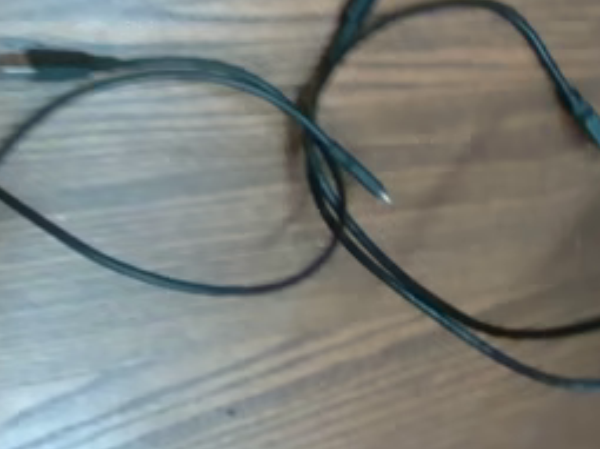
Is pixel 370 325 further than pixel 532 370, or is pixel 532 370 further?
pixel 532 370

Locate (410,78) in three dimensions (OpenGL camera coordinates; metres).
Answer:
(0.051, 0.069, -0.387)

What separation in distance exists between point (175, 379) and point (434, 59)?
20.0 cm

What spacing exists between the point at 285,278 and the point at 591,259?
18.6cm

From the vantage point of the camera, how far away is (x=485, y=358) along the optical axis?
45.2cm

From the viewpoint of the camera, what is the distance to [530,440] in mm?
482

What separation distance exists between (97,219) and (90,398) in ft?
0.29

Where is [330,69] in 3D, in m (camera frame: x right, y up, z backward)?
(0.012, 0.070, -0.365)

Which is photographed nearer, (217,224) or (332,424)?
(217,224)

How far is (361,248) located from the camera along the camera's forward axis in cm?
39.9

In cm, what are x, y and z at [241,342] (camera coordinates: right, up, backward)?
(-3.0, -6.0, -38.5)

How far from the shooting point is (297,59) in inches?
14.22

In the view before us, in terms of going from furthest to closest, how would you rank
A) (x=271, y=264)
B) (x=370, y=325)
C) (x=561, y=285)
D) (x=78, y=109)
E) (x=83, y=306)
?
(x=561, y=285)
(x=370, y=325)
(x=271, y=264)
(x=83, y=306)
(x=78, y=109)

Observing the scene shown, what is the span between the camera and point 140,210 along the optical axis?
1.136 ft

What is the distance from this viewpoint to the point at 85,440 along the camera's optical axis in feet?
1.19

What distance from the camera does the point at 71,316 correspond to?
344 millimetres

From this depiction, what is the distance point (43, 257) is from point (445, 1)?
223mm

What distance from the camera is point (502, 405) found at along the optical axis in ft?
1.53

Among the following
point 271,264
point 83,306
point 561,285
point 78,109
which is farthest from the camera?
point 561,285

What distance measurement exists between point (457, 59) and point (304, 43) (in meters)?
0.08

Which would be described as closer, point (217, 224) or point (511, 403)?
point (217, 224)

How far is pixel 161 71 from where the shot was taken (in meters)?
0.34

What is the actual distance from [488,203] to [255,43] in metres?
0.15
